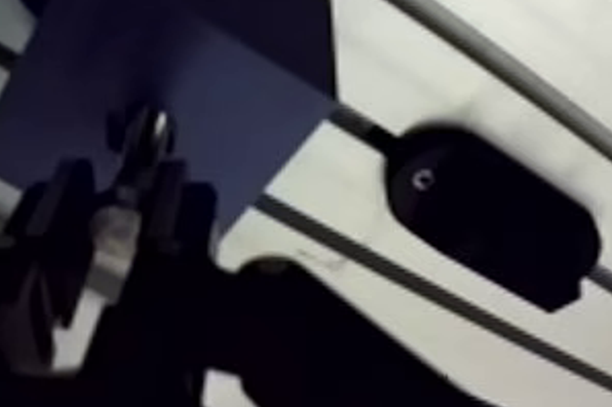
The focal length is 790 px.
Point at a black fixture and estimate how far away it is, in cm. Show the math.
Location: (489, 210)
Endpoints: (457, 261), (521, 165)
Size in the image = sqrt((521 - 457)**2 + (261 - 165)**2) = 115 px
Physical size ~ 4.4 cm
Depth = focal length * physical size / size in the image = 790 * 4.4 / 115 = 30.2 cm
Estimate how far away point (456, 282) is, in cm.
32.6
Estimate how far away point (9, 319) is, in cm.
11.5
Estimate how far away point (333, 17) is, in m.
0.261
